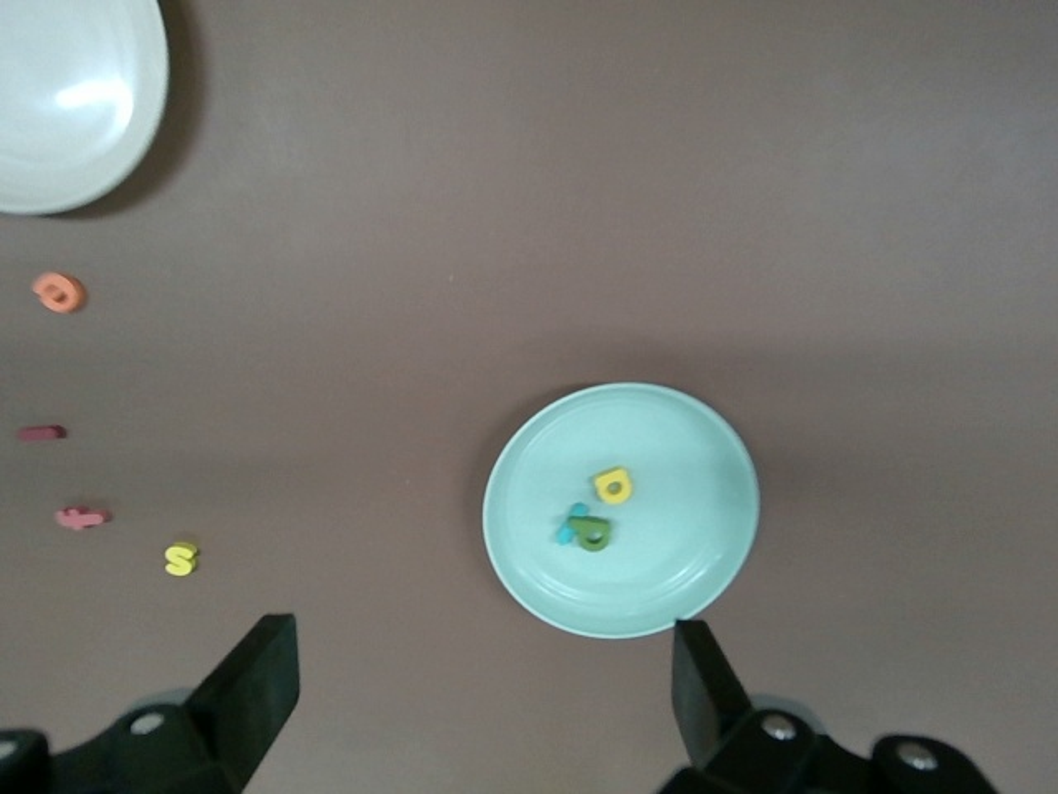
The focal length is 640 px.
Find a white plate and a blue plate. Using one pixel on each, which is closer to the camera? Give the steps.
White plate: pixel (83, 62), depth ≈ 40.0 cm
Blue plate: pixel (681, 538), depth ≈ 48.8 cm
Compare the depths: 40.0 < 48.8
Closer to the camera: white plate
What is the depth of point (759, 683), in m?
0.525
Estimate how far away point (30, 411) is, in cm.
46.0
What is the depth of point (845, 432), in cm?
47.4
